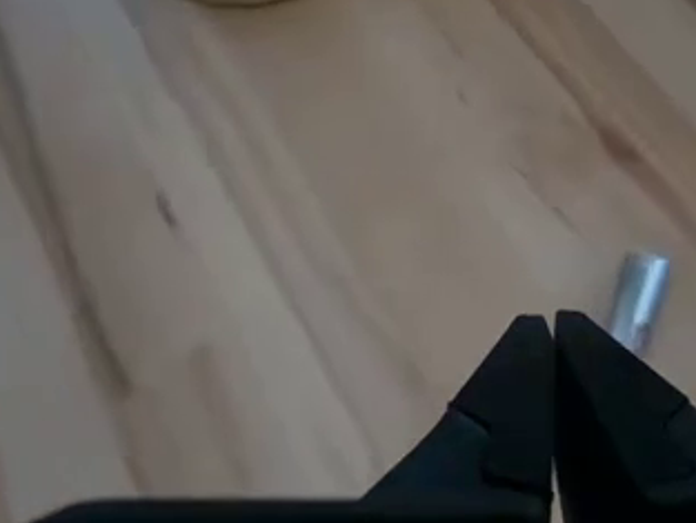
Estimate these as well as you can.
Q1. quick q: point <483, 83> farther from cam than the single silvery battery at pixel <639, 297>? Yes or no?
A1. Yes.

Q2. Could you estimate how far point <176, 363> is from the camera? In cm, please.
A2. That's 25.1cm.

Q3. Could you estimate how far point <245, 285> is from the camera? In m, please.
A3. 0.249m.

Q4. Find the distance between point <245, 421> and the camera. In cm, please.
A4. 23.6cm, roughly.

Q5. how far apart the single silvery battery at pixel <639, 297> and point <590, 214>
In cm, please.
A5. Straight line: 3.3cm.

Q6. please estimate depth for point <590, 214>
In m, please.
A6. About 0.212m from the camera.

